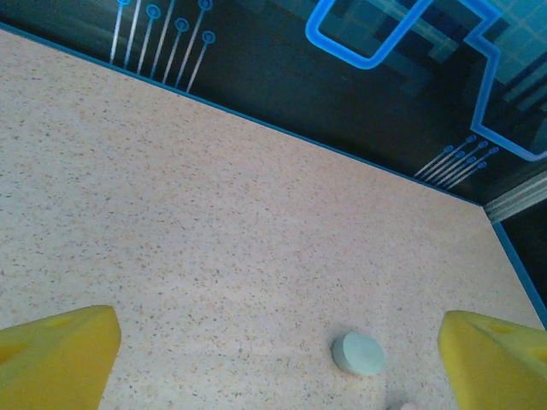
1. Depth to the teal-grey case near x=359, y=353, please. Answer in cm. Digits only.
36.7
2. Find which of point x=116, y=391 and point x=298, y=146 lies farther from the camera.
point x=298, y=146
3. Does the gap between the lens and point x=101, y=93 exceed 60 cm?
no
4. depth of point x=520, y=54
Answer in cm. Digits only.
50.2
5. Which is nearest the camera out of point x=161, y=27 and point x=70, y=355?
point x=70, y=355
